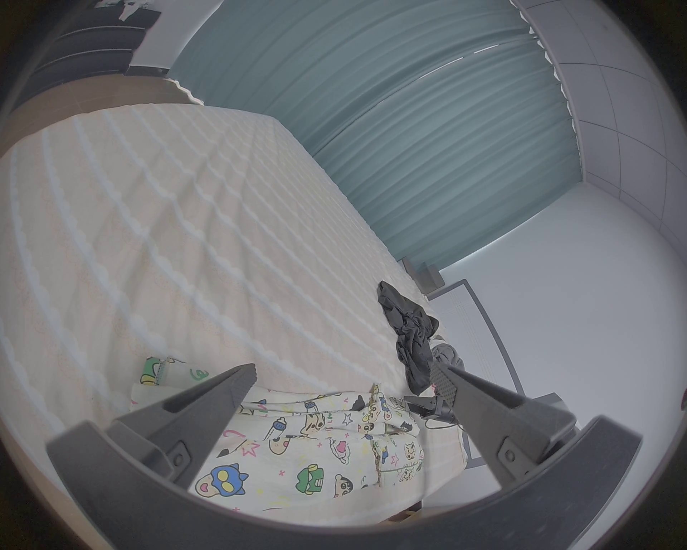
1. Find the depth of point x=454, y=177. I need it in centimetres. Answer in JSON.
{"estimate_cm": 130.2}
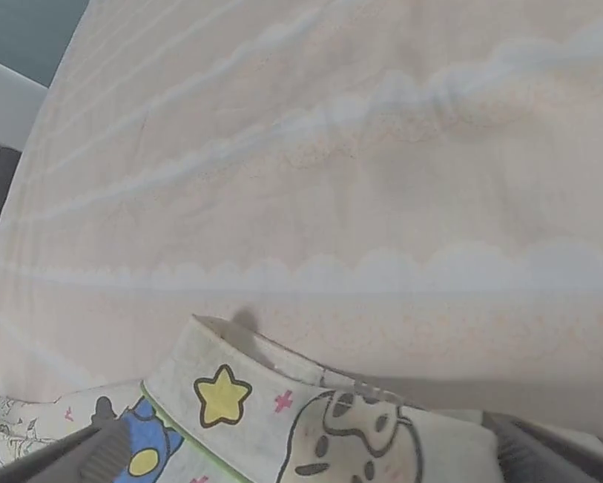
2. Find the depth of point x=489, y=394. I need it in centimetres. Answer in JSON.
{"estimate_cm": 10.1}
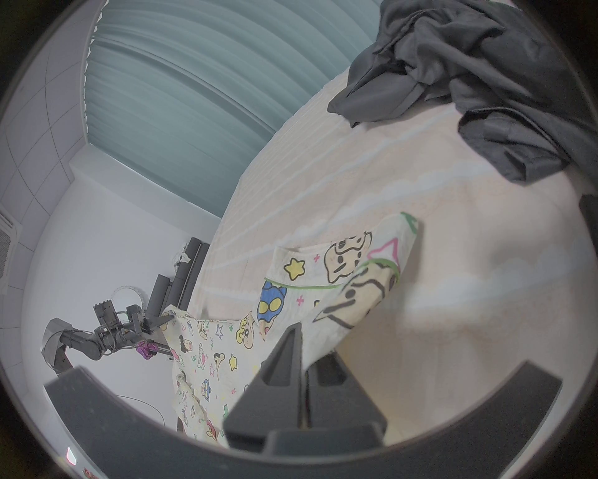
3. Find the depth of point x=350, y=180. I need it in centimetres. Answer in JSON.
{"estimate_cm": 16.7}
